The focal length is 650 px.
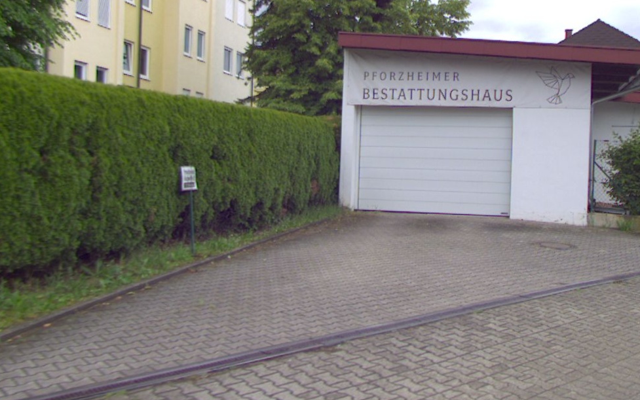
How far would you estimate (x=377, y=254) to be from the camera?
9389mm

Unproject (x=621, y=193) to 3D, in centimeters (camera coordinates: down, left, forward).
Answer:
(-13, -678, 1429)

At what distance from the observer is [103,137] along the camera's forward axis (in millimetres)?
6731

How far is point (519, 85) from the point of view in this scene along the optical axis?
47.5 ft

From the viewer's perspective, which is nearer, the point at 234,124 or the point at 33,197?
the point at 33,197

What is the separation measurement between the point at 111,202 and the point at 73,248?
0.62 metres

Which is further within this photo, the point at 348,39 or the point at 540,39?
the point at 348,39

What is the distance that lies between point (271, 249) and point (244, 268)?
54.6 inches

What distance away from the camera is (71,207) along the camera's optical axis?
250 inches

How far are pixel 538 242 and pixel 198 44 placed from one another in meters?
23.2

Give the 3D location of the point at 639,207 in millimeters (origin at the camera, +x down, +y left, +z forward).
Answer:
(149, -7106, 14134)

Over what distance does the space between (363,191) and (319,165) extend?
7.79 ft

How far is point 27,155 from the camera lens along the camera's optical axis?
5665 mm

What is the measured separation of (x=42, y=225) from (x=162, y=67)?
23540 mm

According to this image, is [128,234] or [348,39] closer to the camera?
[128,234]

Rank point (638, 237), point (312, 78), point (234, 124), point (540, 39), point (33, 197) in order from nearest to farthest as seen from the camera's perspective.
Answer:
point (33, 197) < point (234, 124) < point (638, 237) < point (540, 39) < point (312, 78)

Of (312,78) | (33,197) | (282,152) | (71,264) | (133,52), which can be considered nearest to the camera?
(33,197)

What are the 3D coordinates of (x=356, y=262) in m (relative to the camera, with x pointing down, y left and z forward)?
(0.80, -0.50, 8.69)

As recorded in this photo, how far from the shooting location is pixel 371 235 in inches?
445

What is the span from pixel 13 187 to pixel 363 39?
10.6 meters

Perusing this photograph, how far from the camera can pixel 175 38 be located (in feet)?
92.8

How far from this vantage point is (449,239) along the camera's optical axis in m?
11.3

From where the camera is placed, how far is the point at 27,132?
5.65 m
